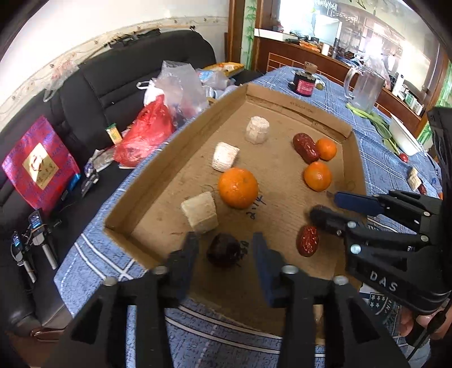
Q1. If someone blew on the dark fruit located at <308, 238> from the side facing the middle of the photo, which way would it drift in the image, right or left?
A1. right

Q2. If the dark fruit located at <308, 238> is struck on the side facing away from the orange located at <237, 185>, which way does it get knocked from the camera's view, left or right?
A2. left

